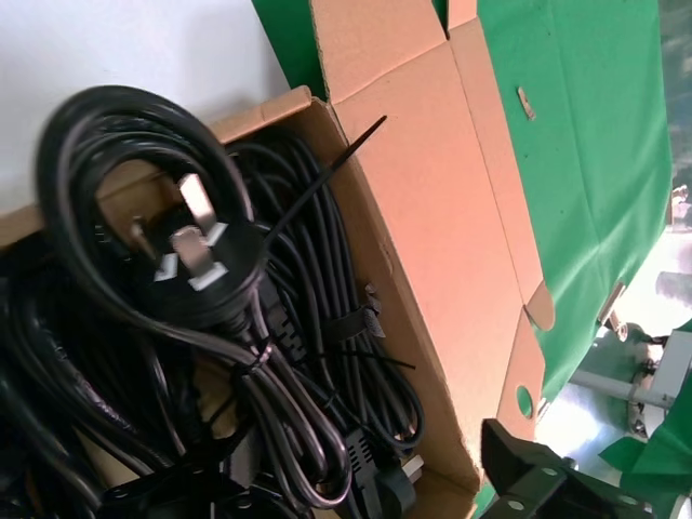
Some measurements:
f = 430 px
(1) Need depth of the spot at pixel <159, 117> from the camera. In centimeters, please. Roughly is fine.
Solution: In this image, the depth of the spot at pixel <159, 117> is roughly 12 centimeters.
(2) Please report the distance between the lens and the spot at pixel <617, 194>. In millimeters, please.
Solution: In camera coordinates, the spot at pixel <617, 194> has a depth of 508 millimeters.
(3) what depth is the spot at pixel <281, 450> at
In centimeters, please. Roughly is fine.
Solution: The spot at pixel <281, 450> has a depth from the camera of 16 centimeters.
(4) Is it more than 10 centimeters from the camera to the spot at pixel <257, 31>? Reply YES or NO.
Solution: YES
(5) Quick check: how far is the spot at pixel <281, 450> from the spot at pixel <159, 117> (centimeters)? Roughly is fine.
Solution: A string stretched from the spot at pixel <281, 450> to the spot at pixel <159, 117> would measure 12 centimeters.
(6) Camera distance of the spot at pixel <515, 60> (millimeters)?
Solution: The spot at pixel <515, 60> has a depth from the camera of 350 millimeters.
